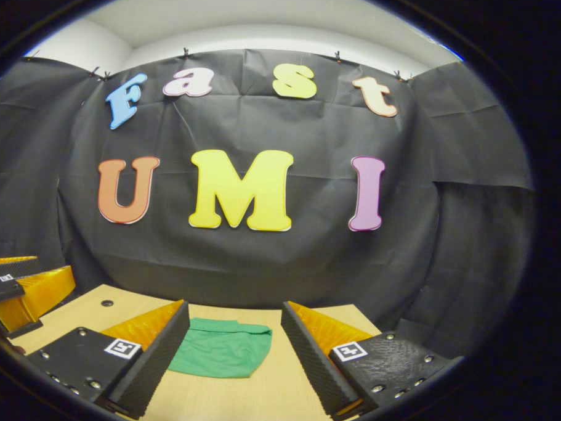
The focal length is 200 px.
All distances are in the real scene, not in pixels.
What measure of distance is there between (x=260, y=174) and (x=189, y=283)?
0.513 meters

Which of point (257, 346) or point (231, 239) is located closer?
point (257, 346)

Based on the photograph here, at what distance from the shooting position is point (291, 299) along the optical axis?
694 millimetres

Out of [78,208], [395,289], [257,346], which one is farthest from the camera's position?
[395,289]

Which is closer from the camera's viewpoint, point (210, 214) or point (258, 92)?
point (210, 214)

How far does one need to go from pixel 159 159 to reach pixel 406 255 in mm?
1092

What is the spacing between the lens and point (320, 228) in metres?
0.674

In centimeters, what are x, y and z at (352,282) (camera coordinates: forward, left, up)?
(71.7, -30.4, -31.4)

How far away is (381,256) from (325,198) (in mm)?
363

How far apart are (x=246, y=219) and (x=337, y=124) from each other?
0.573 m

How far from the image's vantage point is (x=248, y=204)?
648mm

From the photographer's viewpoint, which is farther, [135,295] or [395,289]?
[395,289]

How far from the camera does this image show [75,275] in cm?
48.3

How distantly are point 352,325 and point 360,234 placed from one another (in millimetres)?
379

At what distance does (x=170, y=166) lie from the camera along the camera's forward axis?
1.990ft

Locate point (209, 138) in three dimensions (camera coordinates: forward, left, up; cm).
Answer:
(63.4, 24.0, 29.7)

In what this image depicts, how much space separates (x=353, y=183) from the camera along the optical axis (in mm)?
693

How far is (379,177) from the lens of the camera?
71.0 centimetres

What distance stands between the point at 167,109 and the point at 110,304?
2.918 ft

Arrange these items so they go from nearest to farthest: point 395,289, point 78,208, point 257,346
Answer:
point 257,346 < point 78,208 < point 395,289

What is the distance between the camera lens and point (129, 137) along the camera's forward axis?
56.5cm

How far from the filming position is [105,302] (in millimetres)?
430

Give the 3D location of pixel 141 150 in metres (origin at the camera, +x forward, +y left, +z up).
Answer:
(0.578, 0.506, 0.272)
